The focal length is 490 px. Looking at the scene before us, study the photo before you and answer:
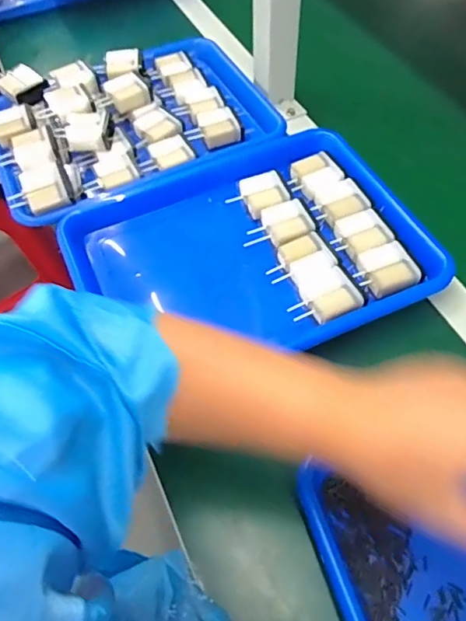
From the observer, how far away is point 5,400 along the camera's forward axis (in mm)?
240

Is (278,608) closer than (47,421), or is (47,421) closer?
(47,421)

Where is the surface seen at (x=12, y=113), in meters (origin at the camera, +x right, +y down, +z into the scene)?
(-0.268, -0.239, 0.594)

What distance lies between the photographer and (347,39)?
3.061 feet

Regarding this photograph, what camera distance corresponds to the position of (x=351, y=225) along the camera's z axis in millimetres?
501

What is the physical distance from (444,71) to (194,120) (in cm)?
87.2

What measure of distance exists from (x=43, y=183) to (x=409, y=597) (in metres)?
0.503

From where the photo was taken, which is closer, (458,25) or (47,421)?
(47,421)

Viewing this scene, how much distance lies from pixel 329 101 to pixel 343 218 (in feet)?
1.958

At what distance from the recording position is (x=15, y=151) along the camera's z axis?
21.62 inches

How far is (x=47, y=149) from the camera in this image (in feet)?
1.773

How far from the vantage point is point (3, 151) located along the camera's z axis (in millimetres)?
580

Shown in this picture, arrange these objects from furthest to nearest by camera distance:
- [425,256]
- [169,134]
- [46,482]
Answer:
1. [169,134]
2. [425,256]
3. [46,482]

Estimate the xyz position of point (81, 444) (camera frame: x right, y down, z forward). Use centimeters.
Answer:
(-7.8, 6.9, 25.4)

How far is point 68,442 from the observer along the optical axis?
0.243 metres

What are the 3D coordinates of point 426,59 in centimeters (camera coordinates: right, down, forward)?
(46.7, -60.6, 119.0)

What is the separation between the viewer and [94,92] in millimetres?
637

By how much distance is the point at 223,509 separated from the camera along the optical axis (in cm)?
57.1

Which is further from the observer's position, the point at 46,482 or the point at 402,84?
the point at 402,84

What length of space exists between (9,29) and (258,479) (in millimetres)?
796

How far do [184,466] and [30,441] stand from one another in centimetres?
37.4

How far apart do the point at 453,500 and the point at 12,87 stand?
0.662 metres

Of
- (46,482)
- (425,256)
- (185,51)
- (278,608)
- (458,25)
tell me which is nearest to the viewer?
(46,482)
